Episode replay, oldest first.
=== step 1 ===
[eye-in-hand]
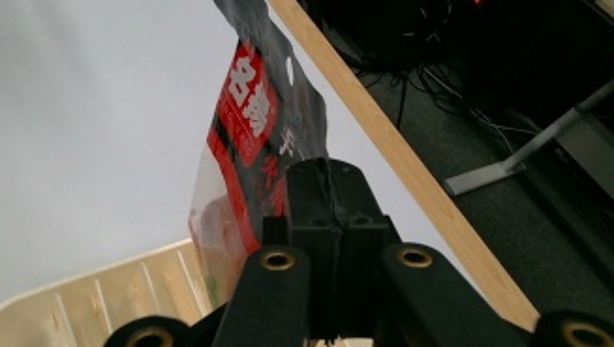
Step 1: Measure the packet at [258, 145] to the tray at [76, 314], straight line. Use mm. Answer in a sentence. The straight-line distance between the packet at [258, 145] and the tray at [76, 314] is 219 mm.
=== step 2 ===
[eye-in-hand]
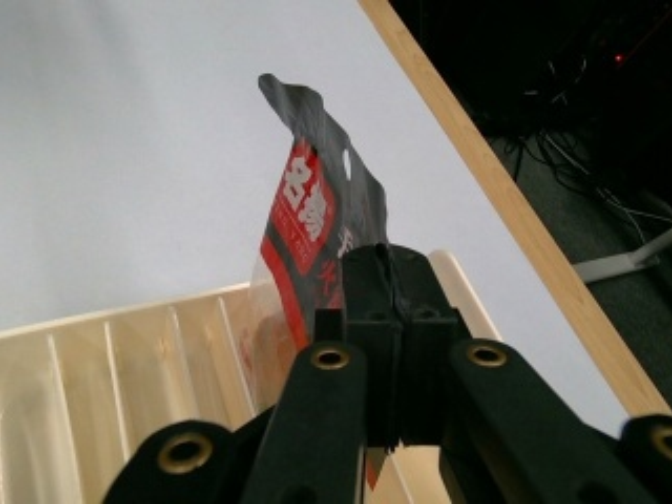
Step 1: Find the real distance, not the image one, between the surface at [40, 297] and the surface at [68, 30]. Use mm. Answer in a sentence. The vector from the surface at [40, 297] to the surface at [68, 30] has a length of 298 mm.
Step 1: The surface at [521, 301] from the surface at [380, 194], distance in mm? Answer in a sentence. The surface at [521, 301] and the surface at [380, 194] are 198 mm apart.
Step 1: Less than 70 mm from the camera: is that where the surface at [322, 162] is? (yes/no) no
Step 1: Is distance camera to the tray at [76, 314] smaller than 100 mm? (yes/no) no
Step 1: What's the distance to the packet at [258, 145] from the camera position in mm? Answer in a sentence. From the lens, the packet at [258, 145] is about 130 mm away.
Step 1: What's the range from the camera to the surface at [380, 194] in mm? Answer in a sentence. The surface at [380, 194] has a depth from the camera of 448 mm.
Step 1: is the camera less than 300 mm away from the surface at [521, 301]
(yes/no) no
